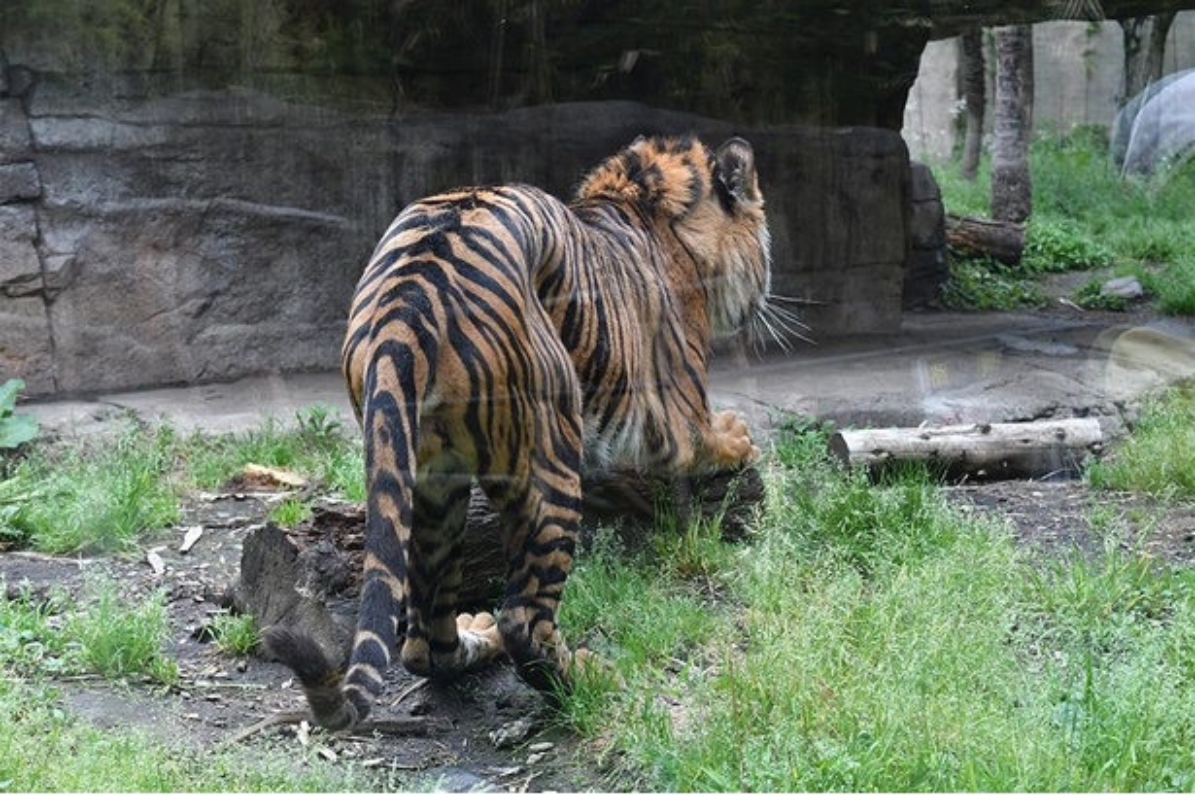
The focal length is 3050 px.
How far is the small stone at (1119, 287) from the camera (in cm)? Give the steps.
Endpoints: (1099, 293), (1142, 285)
Physical size ≈ 23.9 cm
Apparent size = √((1142 - 1099)² + (293 - 285)²) = 44 px
Distance = focal length · physical size / apparent size = 3050 · 23.9 / 44 = 1656.7 cm
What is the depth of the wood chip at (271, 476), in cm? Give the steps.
Endpoints: (240, 472), (310, 482)
Physical size ≈ 31.9 cm
Apparent size = √((310 - 240)² + (482 - 472)²) = 71 px
Distance = focal length · physical size / apparent size = 3050 · 31.9 / 71 = 1370.4 cm
